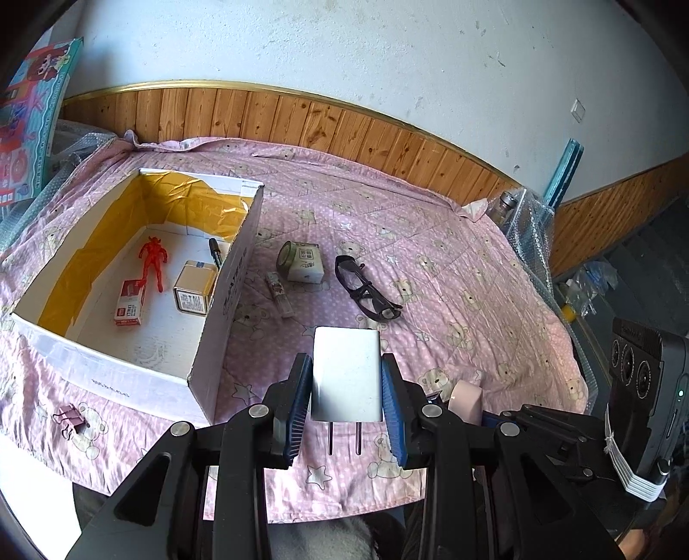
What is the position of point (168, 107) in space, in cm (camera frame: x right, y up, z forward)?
(-51.2, 53.5, 49.8)

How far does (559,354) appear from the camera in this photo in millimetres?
498

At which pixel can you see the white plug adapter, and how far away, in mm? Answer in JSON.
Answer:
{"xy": [347, 375], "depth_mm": 106}

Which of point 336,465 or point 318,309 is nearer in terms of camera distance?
point 336,465

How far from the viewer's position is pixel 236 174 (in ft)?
1.89

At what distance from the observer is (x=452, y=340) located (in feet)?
1.40

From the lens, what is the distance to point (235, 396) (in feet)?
0.84

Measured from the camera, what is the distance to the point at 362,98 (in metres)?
0.61

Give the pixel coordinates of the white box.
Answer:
[224, 297]

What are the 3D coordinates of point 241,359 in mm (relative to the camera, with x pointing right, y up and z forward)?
(-121, -80, 288)

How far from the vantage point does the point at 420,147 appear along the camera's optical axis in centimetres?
73.4

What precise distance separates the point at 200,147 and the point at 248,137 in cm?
14.6

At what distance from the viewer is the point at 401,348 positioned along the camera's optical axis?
37.9 cm

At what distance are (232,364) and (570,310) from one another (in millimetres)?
1775

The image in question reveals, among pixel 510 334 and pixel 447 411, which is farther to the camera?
pixel 510 334

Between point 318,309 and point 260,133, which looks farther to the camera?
point 260,133

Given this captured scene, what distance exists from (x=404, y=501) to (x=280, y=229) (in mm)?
477

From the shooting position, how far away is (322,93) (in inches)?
23.04

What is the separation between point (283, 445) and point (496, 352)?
488 mm
